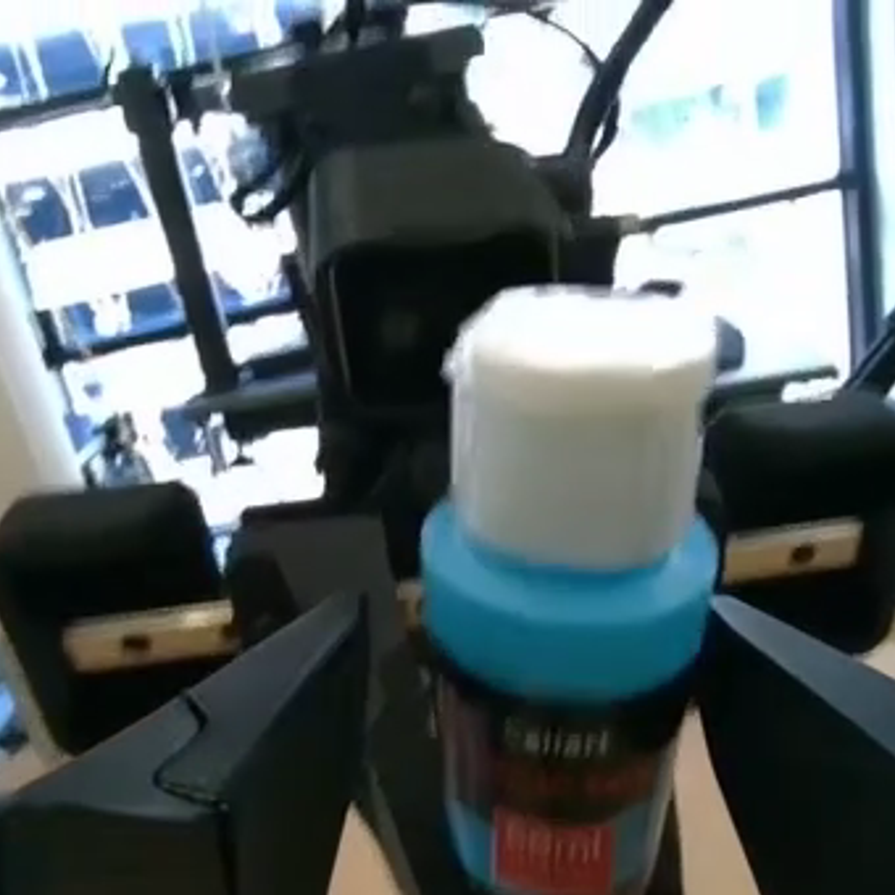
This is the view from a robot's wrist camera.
(1) how do i move the hand so it points straight at the bottle at <567, 548>, left/right and up/down
Solution: Right 0.1 centimeters; up 2.1 centimeters.
(2) Per the end effector's camera, does it need to go up or down to point at the white cap at <580, 364>?
Solution: Up.
